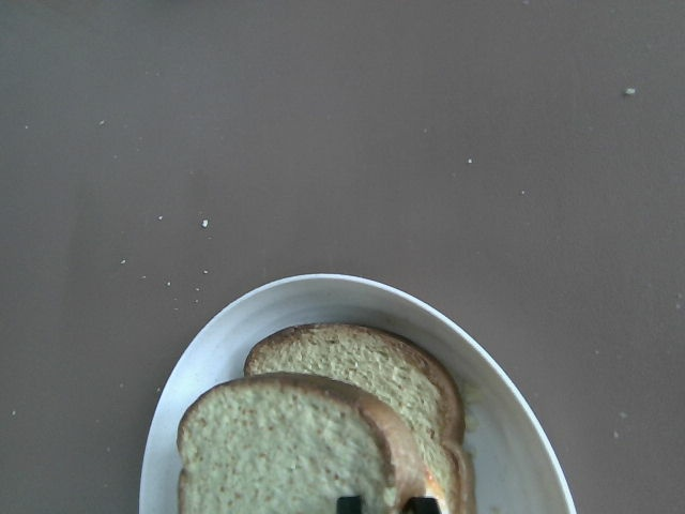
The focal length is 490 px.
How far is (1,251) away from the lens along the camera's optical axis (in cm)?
41.1

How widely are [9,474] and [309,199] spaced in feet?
1.007

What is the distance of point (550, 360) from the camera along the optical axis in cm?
18.7

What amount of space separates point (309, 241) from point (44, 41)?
13.87 inches

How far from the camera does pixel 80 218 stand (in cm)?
35.8

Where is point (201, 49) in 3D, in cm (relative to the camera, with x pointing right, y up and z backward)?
(-9.2, 13.3, -31.9)

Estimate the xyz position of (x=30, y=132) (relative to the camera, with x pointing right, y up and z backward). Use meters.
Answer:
(-0.265, 0.104, -0.417)

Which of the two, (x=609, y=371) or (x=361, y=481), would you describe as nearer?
(x=361, y=481)

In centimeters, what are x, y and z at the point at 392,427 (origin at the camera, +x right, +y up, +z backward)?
(1.5, -5.4, -15.5)

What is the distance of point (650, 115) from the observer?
183 millimetres

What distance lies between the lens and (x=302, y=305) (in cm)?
22.3

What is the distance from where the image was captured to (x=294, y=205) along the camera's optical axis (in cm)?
26.0

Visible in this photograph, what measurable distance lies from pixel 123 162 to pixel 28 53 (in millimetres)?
202

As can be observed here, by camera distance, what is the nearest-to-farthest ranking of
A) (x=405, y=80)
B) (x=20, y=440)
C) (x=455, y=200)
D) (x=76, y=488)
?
(x=455, y=200) → (x=405, y=80) → (x=76, y=488) → (x=20, y=440)

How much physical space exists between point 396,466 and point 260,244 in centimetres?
15.1

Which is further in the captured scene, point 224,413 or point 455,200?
point 455,200

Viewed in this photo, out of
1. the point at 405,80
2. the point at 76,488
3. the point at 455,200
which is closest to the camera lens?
the point at 455,200

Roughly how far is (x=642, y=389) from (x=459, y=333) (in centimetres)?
6.5

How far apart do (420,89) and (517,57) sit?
4.5 cm

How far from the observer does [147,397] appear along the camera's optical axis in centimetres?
29.4

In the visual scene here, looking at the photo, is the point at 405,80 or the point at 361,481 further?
the point at 405,80

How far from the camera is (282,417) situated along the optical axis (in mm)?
175

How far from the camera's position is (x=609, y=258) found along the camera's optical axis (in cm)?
18.2
